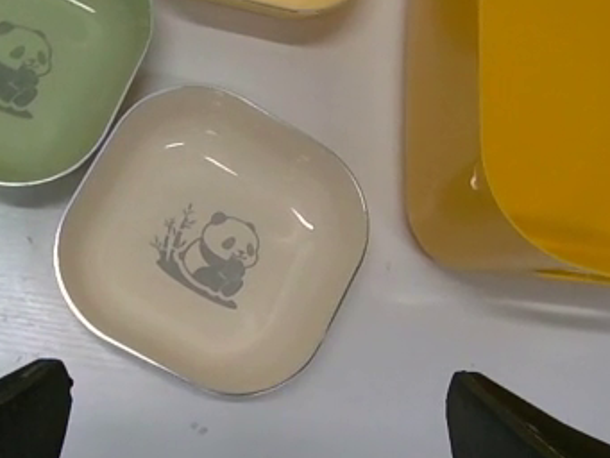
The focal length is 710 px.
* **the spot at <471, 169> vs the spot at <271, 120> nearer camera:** The spot at <471, 169>.
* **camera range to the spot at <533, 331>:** 43 cm.
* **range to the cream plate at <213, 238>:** 39 cm.
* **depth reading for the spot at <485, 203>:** 32 cm.
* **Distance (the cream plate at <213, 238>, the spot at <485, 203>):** 15 cm.
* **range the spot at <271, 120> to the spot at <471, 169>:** 13 cm.
